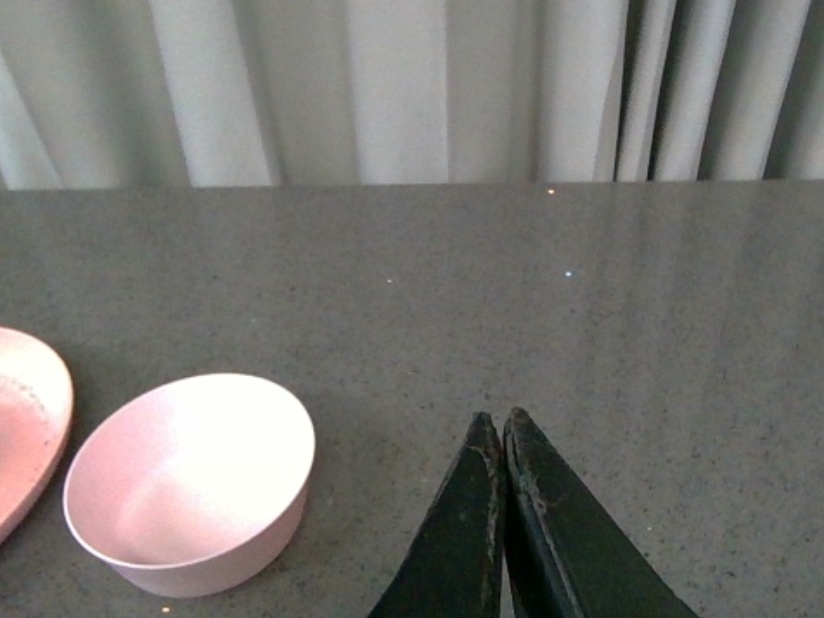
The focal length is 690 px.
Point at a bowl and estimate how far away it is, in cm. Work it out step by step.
Pixel: (186, 490)
Opposite edges: (125, 577), (266, 381)
Span in the image = √((266 - 125)² + (577 - 381)²) = 241 px
Physical span ≈ 11.9 cm
Distance = focal length × physical span / span in the image = 690 × 11.9 / 241 = 34.1 cm
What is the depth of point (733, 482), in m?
0.38
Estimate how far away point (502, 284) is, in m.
0.54
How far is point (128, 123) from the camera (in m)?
0.69
